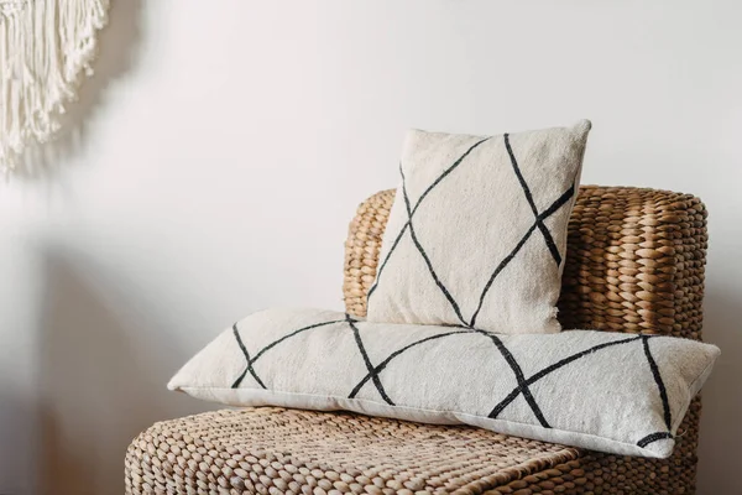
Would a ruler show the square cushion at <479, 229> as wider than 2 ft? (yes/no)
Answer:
No
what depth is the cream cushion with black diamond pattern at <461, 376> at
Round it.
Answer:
Roughly 8 ft.
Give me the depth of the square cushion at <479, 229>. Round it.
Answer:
That's 9 ft.
